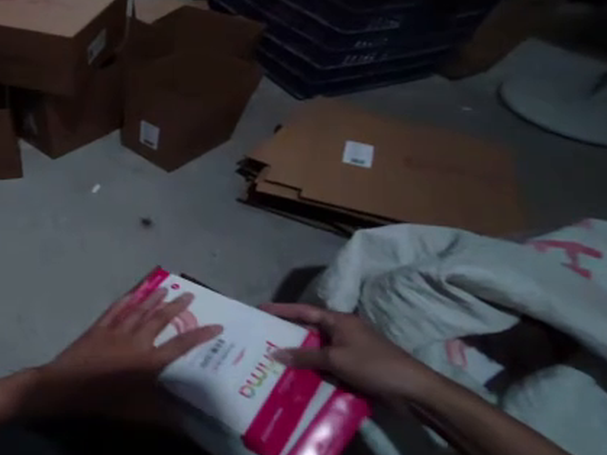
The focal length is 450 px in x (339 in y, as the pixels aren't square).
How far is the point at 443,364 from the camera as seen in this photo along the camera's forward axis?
0.634m

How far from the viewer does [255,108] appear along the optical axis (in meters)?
1.152

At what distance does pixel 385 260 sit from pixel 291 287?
0.281m

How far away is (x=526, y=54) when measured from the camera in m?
1.706

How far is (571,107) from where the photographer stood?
4.908 feet

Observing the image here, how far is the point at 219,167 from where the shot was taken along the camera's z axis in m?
1.019

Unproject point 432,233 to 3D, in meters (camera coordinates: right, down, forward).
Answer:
(0.136, 0.003, 0.663)

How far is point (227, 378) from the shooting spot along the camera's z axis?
47.4 cm

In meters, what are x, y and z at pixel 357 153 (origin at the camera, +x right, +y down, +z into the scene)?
(0.098, -0.199, 1.005)

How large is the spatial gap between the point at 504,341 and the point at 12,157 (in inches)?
34.13

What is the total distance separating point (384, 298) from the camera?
577 millimetres

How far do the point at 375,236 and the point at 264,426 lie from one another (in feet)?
1.042

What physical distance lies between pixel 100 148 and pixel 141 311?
2.156 feet

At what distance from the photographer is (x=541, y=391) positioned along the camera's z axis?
2.042ft

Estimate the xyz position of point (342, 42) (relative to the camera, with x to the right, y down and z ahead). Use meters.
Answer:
(0.098, -0.598, 1.169)

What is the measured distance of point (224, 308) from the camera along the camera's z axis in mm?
526

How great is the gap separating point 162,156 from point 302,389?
67.5 cm
